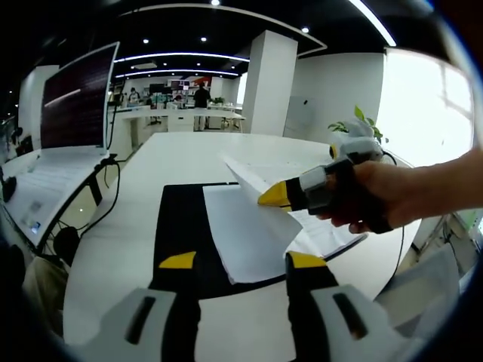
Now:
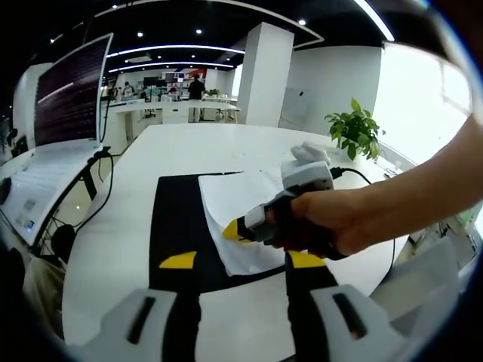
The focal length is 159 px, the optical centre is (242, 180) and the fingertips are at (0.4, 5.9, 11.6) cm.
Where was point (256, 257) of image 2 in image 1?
[258, 266]
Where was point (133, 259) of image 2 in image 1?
[137, 263]
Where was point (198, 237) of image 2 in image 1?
[201, 246]
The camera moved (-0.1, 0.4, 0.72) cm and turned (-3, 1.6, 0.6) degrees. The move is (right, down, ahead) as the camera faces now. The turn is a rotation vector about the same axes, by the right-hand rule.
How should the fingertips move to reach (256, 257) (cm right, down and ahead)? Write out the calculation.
Match in image 1: (258, 266)
Lens distortion: too large to triangulate
Estimated depth ≈ 23.5 cm
Right of the camera ≈ 2.2 cm
Down from the camera ≈ 12.4 cm
From the fingertips = (right, down, depth) − fingertips = (2.2, 12.4, 23.5) − (0.4, 5.9, 11.6) = (1.8, 6.5, 11.9) cm
Would closing now pinch that exact spot? no
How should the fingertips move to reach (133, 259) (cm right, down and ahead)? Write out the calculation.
Match in image 1: (137, 263)
Lens distortion: too large to triangulate
Estimated depth ≈ 18.9 cm
Right of the camera ≈ -17.8 cm
Down from the camera ≈ 12.7 cm
From the fingertips = (right, down, depth) − fingertips = (-17.8, 12.7, 18.9) − (0.4, 5.9, 11.6) = (-18.2, 6.8, 7.3) cm
Would closing now pinch that exact spot? no
